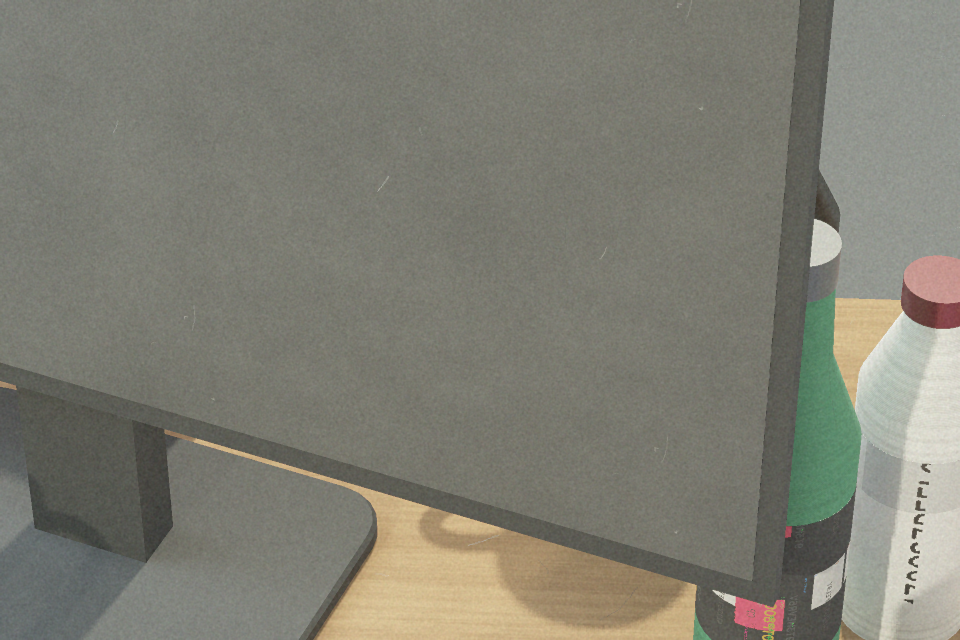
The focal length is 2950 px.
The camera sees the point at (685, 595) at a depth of 127 centimeters.
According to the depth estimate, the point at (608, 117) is 101 centimeters from the camera.
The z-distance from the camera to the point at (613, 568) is 128 centimeters.
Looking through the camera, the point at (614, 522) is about 113 centimeters away.
